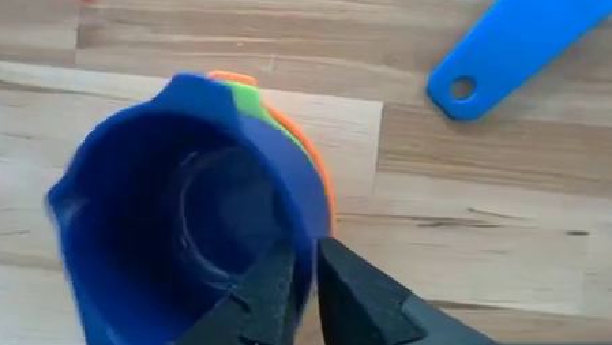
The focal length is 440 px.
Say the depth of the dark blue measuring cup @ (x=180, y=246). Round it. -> Its depth is about 6 inches.
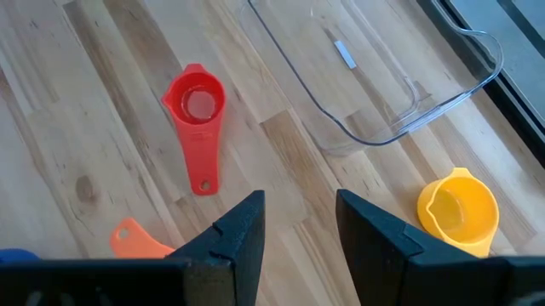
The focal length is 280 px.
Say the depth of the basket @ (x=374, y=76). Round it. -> Its depth is about 14 inches.
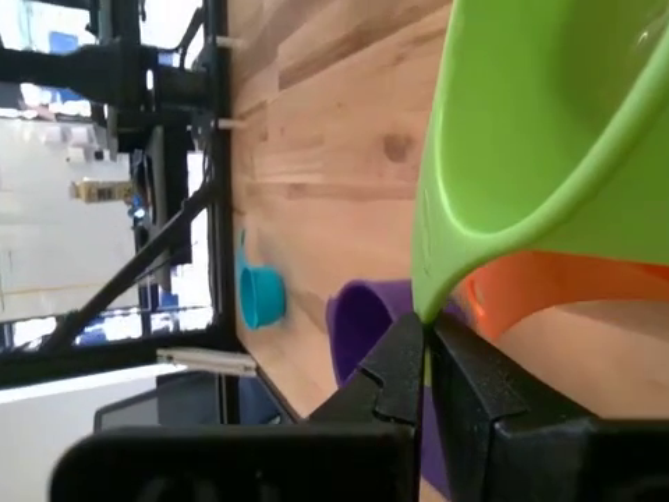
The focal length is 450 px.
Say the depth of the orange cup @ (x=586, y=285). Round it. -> Its depth is about 6 inches.
